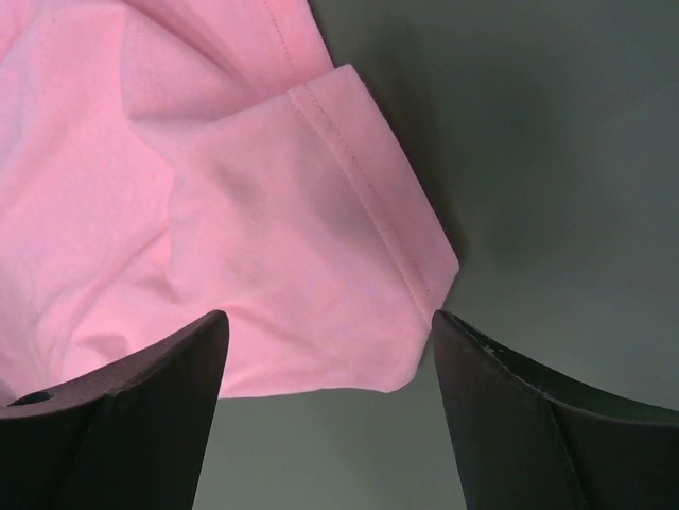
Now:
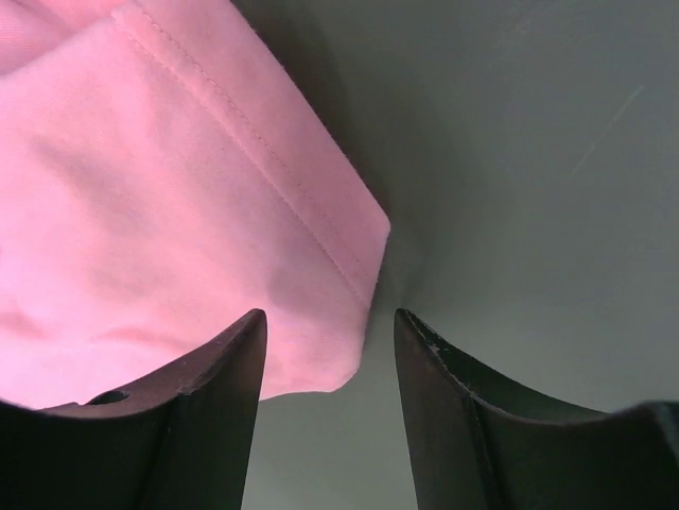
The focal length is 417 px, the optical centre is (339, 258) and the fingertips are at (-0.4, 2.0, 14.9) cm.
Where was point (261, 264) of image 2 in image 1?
[350, 278]
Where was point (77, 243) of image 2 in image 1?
[219, 239]
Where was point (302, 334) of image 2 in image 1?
[370, 340]
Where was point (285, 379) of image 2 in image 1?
[350, 375]
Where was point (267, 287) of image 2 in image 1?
[350, 296]
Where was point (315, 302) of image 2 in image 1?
[386, 316]
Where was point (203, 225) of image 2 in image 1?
[313, 240]
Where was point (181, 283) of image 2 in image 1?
[285, 281]
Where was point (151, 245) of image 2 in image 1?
[271, 248]
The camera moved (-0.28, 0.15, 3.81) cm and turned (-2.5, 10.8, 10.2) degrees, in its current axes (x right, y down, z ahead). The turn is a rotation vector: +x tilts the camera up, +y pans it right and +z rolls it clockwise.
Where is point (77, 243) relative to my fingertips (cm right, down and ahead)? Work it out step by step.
In image 1: (219, 239)
Lens distortion: small
Corrected for the turn = (219, 239) rotated by (2.5, -10.8, -10.2) degrees = (125, 249)
Parallax in x = 125 − 77 = 48 px
Pixels from centre = 125 − 339 = -214 px
Depth = (focal length × move right − pixels from centre × move ahead) / parallax = (417 × (-0.28) − (-214) × 3.81) / 48 = (-116.76 − (-815.34)) / 48 = 698.58 / 48 = 14.6 cm
Right of the camera = (x − centre x) × depth / focal length = (77 − 339) × 14.6 / 417 = -9.2 cm
Down from the camera = (y − centre y) × depth / focal length = (243 − 258) × 14.6 / 417 = -0.5 cm
Offset = (right, down, depth) − fingertips = (-9.2, -0.5, 14.6) − (-0.4, 2.0, 14.9) = (-8.8, -2.5, -0.3) cm
If I closed now, would that point be between the fingertips? no
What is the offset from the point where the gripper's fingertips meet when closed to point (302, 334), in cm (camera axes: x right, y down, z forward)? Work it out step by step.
In image 1: (370, 340)
Lens distortion: small
Corrected for the turn = (370, 340) rotated by (2.5, -10.8, -10.2) degrees = (304, 322)
Parallax in y = 322 − 334 = -12 px
Pixels from centre = 322 − 258 = 64 px
Depth = (focal length × move down − pixels from centre × move ahead) / parallax = (417 × 0.15 − 64 × 3.81) / (-12) = (62.55 − 243.84) / (-12) = -181.29 / (-12) = 15.1 cm
Right of the camera = (x − centre x) × depth / focal length = (302 − 339) × 15.1 / 417 = -1.3 cm
Down from the camera = (y − centre y) × depth / focal length = (334 − 258) × 15.1 / 417 = 2.8 cm
Offset = (right, down, depth) − fingertips = (-1.3, 2.8, 15.1) − (-0.4, 2.0, 14.9) = (-0.9, 0.8, 0.2) cm
If I closed now, would that point be between the fingertips? yes
